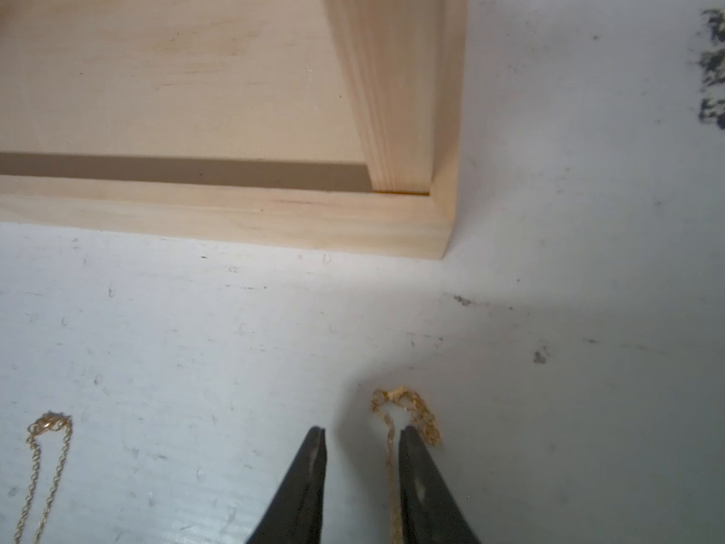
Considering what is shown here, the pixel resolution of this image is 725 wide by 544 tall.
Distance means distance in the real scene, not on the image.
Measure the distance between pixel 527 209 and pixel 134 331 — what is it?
16.2 centimetres

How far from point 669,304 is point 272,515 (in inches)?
5.04

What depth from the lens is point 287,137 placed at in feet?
0.43

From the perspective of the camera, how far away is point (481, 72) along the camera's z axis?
12.5 centimetres

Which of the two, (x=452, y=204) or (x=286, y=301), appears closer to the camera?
(x=452, y=204)

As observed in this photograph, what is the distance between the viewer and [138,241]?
135 millimetres

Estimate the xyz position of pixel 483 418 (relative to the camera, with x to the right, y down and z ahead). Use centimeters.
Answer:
(4.0, 4.5, 10.0)

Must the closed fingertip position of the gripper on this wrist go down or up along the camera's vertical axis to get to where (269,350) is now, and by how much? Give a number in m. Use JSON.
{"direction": "up", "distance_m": 0.022}

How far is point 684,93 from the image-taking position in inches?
4.37

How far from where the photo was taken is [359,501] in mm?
101

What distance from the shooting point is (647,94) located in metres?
0.11

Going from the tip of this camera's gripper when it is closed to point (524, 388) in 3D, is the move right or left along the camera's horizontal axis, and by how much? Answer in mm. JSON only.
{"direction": "right", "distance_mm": 53}

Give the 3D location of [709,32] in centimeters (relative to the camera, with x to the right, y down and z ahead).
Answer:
(13.1, -8.4, 11.4)

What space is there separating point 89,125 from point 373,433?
19.2 cm

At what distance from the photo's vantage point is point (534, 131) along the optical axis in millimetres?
117

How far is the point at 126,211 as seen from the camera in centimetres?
10.8

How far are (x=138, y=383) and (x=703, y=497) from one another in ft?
0.63

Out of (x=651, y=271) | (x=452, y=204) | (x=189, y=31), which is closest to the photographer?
(x=452, y=204)

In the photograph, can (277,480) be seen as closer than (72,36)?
Yes

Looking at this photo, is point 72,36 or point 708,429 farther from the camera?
point 72,36

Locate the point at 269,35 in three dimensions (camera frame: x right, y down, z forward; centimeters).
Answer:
(-4.5, -10.6, 14.5)

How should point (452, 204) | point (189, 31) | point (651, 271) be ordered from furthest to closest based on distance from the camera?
point (189, 31) > point (651, 271) > point (452, 204)

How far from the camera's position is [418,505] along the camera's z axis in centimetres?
6.8

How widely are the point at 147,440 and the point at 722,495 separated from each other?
186mm

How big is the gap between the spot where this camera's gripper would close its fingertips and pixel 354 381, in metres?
0.02

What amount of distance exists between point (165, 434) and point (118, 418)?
2.3cm

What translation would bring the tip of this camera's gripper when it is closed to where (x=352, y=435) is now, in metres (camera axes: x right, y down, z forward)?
(-0.004, 0.003, 0.010)
